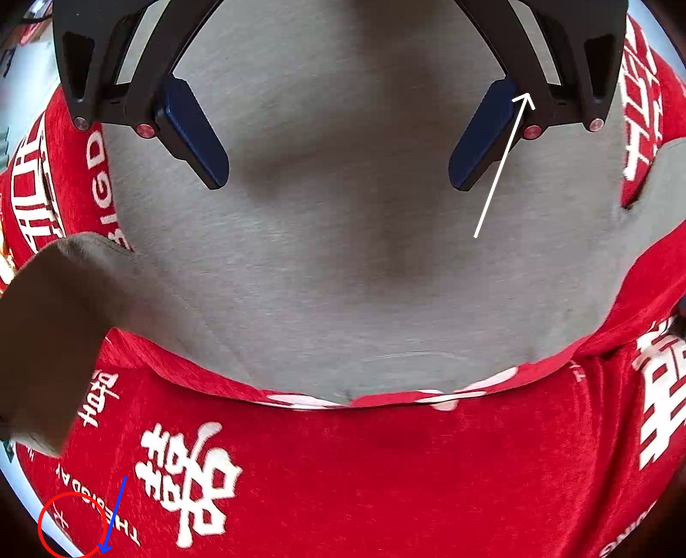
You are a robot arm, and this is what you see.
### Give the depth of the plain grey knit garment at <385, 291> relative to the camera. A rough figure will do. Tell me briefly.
Looks like 0.19 metres.

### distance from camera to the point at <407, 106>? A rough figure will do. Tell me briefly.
Its depth is about 0.12 metres.

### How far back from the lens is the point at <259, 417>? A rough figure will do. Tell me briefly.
Roughly 0.30 metres.

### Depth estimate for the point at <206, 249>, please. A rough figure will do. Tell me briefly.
Depth: 0.17 metres.

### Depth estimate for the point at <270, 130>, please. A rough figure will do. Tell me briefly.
About 0.13 metres.

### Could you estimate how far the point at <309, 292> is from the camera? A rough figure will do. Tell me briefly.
Approximately 0.19 metres.

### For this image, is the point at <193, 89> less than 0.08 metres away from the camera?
no

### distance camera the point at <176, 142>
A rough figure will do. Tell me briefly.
I'd estimate 0.07 metres.

